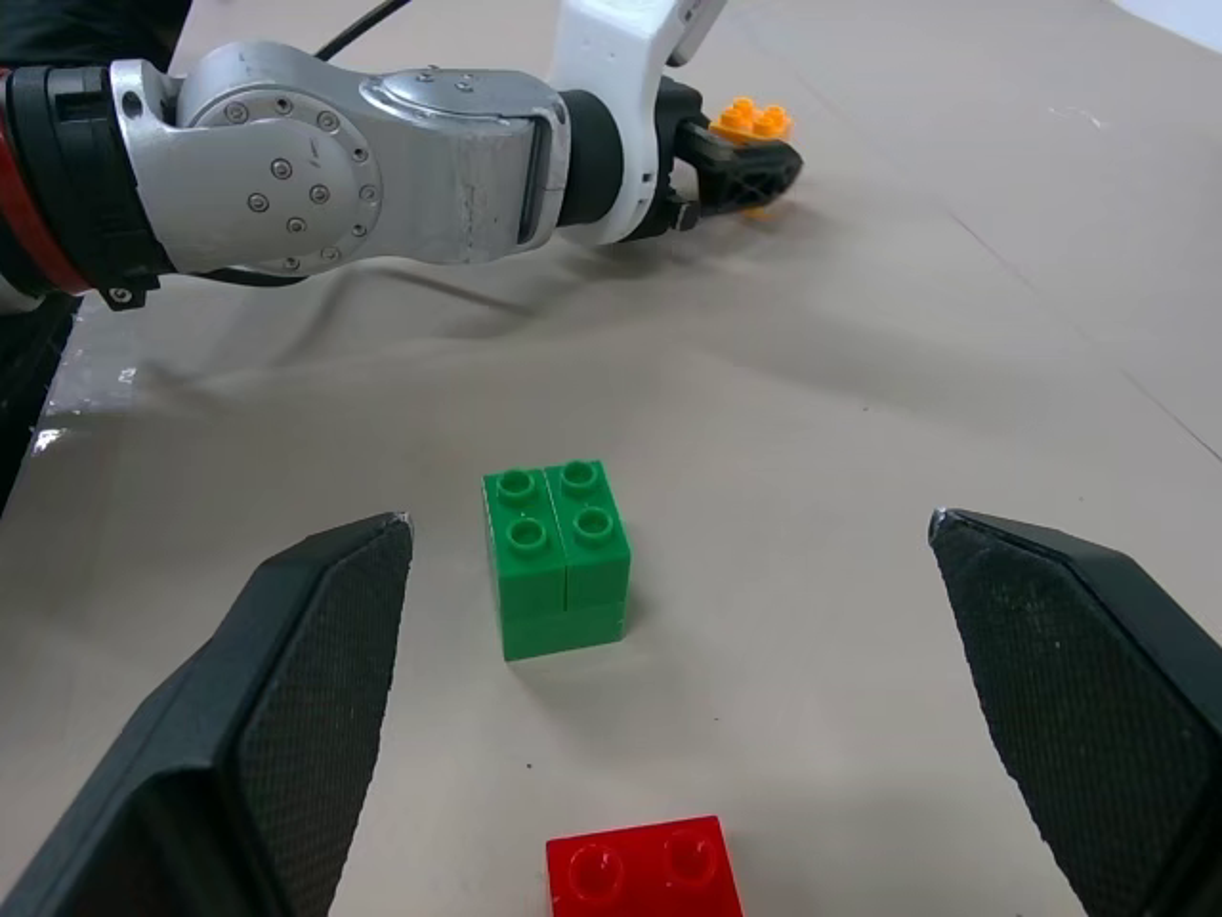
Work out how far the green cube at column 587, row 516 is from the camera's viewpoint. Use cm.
18.3 cm
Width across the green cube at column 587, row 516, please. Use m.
0.015 m
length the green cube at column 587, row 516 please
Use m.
0.037 m
